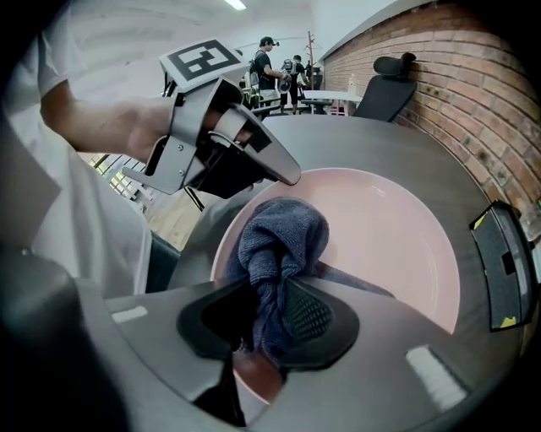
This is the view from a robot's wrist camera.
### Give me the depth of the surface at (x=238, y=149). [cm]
11.2 cm

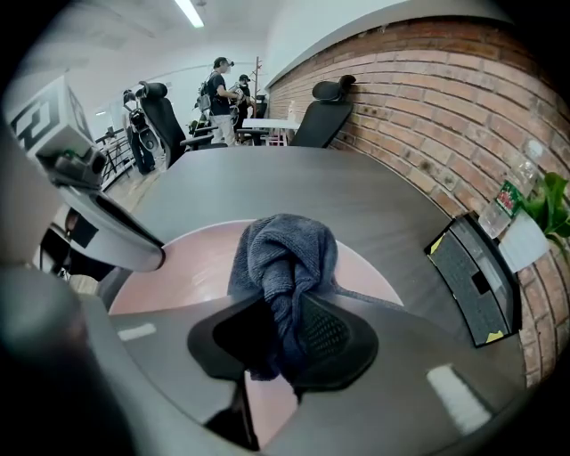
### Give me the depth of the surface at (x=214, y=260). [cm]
11.4 cm

